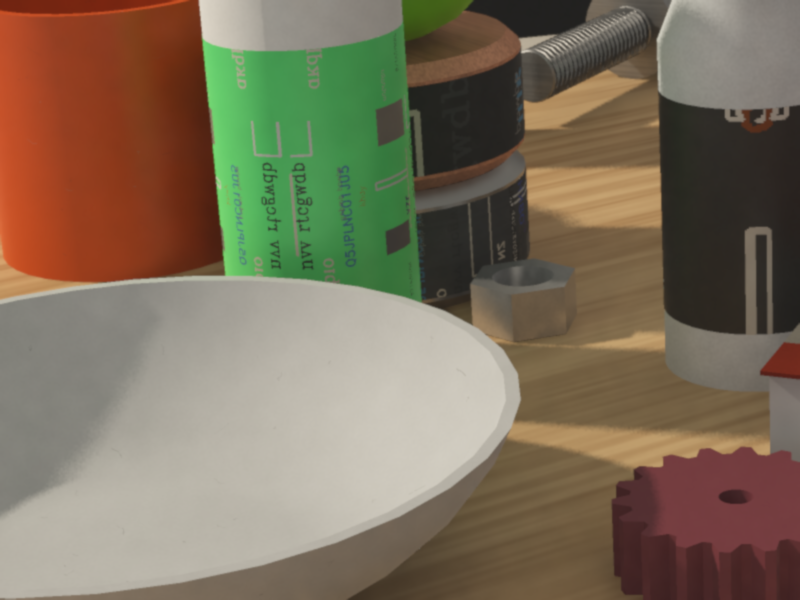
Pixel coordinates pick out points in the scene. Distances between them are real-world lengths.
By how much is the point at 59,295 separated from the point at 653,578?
17.1cm

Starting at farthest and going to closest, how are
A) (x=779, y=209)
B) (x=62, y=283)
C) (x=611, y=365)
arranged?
(x=62, y=283) → (x=611, y=365) → (x=779, y=209)

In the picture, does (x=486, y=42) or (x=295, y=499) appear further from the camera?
(x=486, y=42)

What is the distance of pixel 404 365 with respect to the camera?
0.494 metres

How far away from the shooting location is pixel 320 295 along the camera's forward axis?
514 mm

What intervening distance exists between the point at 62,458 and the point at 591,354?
5.65 inches

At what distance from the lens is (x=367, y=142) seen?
1.720ft

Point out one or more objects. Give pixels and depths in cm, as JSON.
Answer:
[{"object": "mug", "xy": [105, 140], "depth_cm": 63.1}, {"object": "gear", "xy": [710, 528], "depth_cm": 42.7}]

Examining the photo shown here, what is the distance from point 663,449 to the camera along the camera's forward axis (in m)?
0.505

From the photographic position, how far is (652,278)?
617 mm

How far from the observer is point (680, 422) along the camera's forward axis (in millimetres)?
519

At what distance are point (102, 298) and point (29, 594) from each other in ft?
0.525

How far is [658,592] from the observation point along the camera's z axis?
0.430 meters

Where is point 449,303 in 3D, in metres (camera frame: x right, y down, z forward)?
(0.014, 0.001, 0.603)

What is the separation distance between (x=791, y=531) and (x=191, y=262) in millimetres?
272

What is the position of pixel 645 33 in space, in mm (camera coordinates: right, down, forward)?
(93, -101, 819)

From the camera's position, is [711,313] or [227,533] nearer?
[227,533]

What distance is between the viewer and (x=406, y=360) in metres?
0.494
